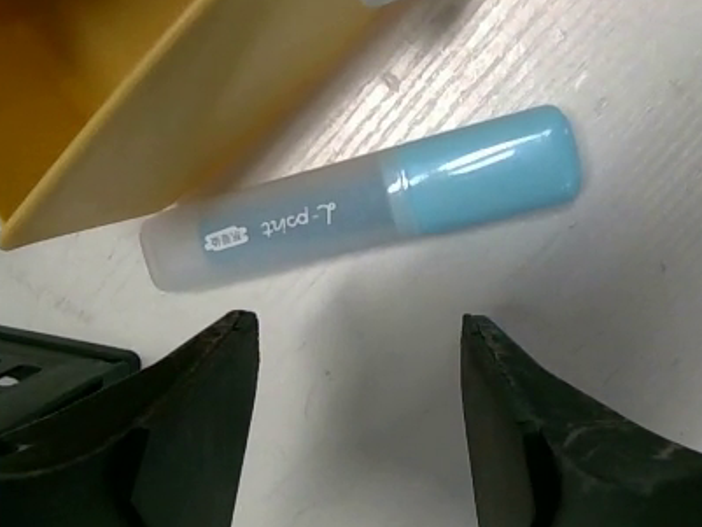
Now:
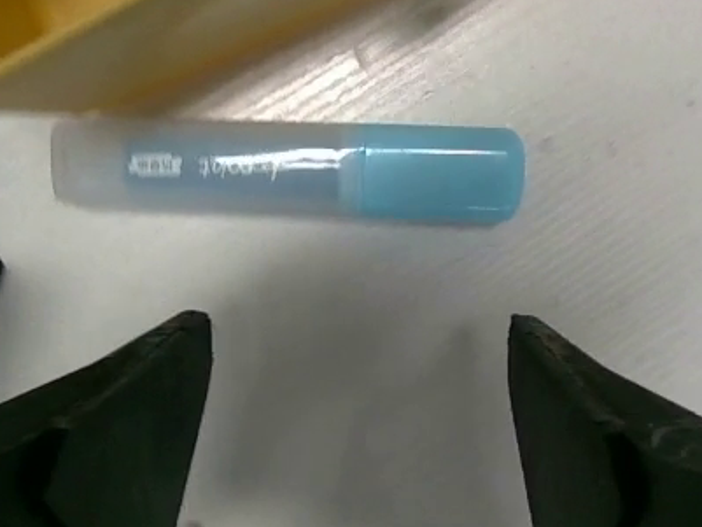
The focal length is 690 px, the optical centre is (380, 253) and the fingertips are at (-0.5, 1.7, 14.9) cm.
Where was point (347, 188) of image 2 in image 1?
[399, 212]
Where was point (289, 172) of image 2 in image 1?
[342, 212]
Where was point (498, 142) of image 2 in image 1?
[538, 124]
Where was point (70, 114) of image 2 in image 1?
[154, 211]
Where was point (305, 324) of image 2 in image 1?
[406, 350]
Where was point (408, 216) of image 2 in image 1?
[471, 221]
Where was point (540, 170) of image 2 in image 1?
[603, 135]
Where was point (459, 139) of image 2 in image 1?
[496, 132]
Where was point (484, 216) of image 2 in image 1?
[548, 201]
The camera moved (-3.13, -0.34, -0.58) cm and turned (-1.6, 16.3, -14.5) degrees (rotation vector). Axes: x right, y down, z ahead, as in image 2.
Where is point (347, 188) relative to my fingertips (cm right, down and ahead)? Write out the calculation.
Match in image 1: (399, 212)
Lens distortion: small
With the camera's turn undone = (399, 212) rotated by (1.6, -16.3, 14.5) degrees = (213, 172)
Parallax in x = 213 − 347 = -134 px
Pixels from centre = 213 − 380 = -167 px
Depth = (focal length × move right − pixels from centre × move ahead) / parallax = (690 × (-3.13) − (-167) × (-0.58)) / (-134) = (-2159.7 − 96.86) / (-134) = -2256.56 / (-134) = 16.8 cm
Right of the camera = (x − centre x) × depth / focal length = (347 − 380) × 16.8 / 690 = -0.8 cm
Down from the camera = (y − centre y) × depth / focal length = (188 − 253) × 16.8 / 690 = -1.6 cm
From the fingertips = (right, down, depth) − fingertips = (-0.8, -1.6, 16.8) − (-0.5, 1.7, 14.9) = (-0.3, -3.3, 1.9) cm
Between the fingers? no
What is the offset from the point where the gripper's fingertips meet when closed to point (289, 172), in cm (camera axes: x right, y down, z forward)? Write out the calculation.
Match in image 1: (342, 212)
Lens distortion: small
With the camera's turn undone = (342, 212) rotated by (1.6, -16.3, 14.5) degrees = (153, 155)
Parallax in x = 153 − 289 = -136 px
Pixels from centre = 153 − 380 = -227 px
Depth = (focal length × move right − pixels from centre × move ahead) / parallax = (690 × (-3.13) − (-227) × (-0.58)) / (-136) = (-2159.7 − 131.66) / (-136) = -2291.36 / (-136) = 16.8 cm
Right of the camera = (x − centre x) × depth / focal length = (289 − 380) × 16.8 / 690 = -2.2 cm
Down from the camera = (y − centre y) × depth / focal length = (172 − 253) × 16.8 / 690 = -2.0 cm
From the fingertips = (right, down, depth) − fingertips = (-2.2, -2.0, 16.8) − (-0.5, 1.7, 14.9) = (-1.7, -3.7, 1.9) cm
Between the fingers? no
